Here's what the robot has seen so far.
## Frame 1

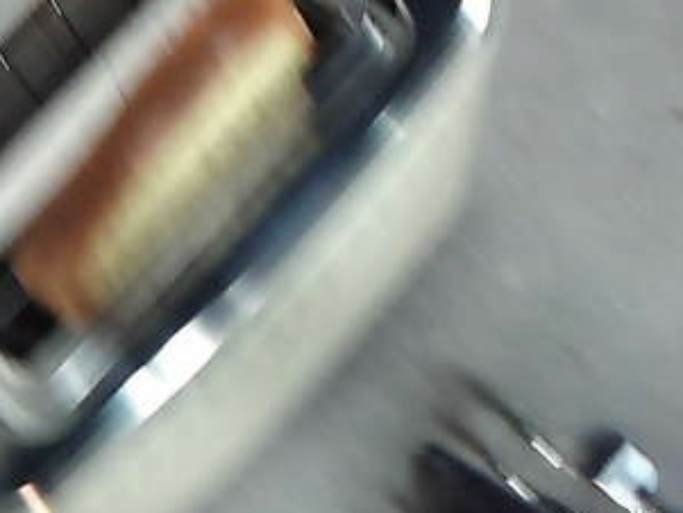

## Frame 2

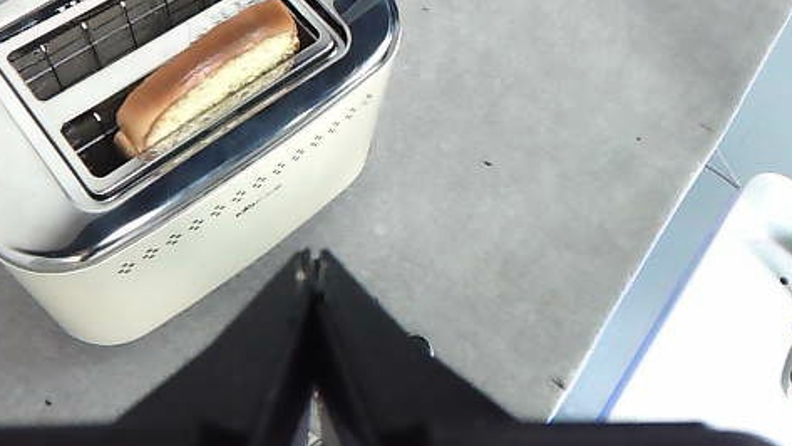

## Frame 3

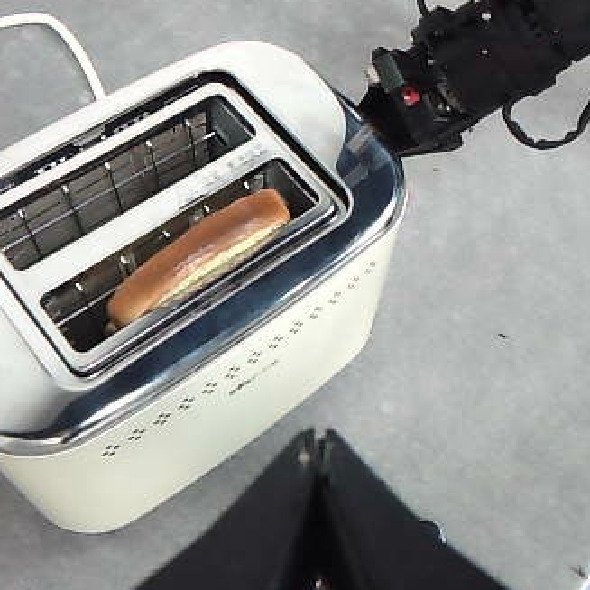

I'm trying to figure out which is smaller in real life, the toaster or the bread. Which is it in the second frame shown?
The bread.
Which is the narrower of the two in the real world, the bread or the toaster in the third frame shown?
The bread.
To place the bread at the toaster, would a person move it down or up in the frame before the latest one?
Down.
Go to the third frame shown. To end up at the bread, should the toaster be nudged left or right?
Right.
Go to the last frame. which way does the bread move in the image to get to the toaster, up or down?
Down.
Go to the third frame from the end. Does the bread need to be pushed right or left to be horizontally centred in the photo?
Right.
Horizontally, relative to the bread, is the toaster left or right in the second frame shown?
Left.
